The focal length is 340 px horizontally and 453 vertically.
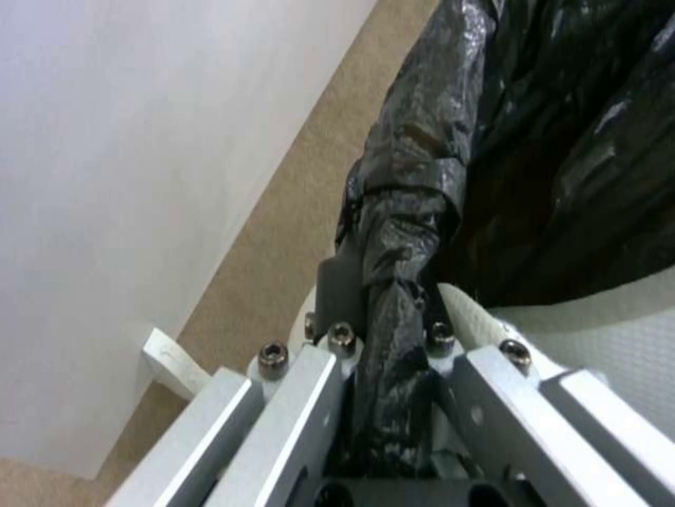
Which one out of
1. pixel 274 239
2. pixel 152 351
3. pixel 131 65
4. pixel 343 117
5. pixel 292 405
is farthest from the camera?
pixel 343 117

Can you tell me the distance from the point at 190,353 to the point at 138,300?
0.163 meters

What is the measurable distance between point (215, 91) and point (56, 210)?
0.528ft

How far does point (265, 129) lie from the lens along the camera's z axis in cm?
49.0

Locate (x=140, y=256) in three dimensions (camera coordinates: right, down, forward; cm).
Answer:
(-17.1, 0.3, 30.3)

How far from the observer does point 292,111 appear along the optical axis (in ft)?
1.918

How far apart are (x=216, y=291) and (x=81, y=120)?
1.127 feet

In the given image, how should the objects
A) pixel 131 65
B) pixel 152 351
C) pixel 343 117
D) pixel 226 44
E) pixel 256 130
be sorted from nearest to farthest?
pixel 131 65 < pixel 226 44 < pixel 152 351 < pixel 256 130 < pixel 343 117

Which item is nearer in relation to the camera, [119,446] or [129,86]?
[129,86]

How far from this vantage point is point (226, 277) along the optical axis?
0.528 meters

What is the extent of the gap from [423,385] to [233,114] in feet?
1.121

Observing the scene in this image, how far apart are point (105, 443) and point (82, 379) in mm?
126

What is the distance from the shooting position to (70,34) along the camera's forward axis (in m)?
0.165

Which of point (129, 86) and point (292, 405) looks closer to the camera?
point (292, 405)

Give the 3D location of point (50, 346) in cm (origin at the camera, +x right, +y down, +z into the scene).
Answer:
(-19.5, 4.9, 23.5)

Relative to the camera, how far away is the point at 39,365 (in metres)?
0.232

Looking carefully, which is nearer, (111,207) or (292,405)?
(292,405)

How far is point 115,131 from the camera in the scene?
217 mm

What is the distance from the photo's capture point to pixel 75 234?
8.56 inches

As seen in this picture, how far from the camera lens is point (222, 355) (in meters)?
0.491

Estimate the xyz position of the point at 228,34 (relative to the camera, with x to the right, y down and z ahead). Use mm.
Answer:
(-95, -143, 304)

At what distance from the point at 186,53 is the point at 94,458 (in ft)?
1.085

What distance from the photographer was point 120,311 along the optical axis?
0.306 metres
